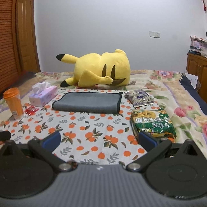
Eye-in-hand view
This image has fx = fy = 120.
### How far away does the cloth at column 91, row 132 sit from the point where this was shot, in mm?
about 385 mm

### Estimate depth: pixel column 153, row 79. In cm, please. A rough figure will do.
about 88 cm

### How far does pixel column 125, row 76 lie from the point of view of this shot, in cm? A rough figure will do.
about 73 cm

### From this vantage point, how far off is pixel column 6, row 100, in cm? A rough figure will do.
about 38 cm

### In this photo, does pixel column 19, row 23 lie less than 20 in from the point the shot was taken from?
no

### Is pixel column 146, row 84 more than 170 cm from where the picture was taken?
no

